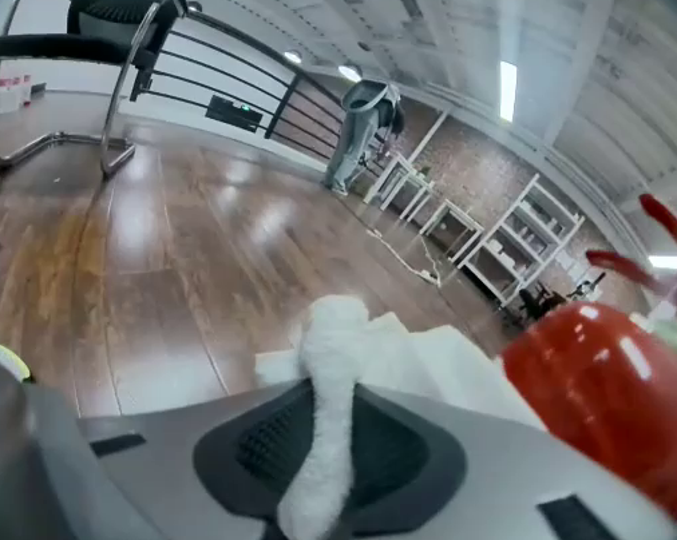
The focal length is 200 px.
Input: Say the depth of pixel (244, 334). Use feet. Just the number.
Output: 1.3
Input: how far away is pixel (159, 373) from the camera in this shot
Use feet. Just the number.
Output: 0.8
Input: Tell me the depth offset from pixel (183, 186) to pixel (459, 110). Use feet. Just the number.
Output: 8.1
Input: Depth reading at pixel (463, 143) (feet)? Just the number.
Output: 10.8
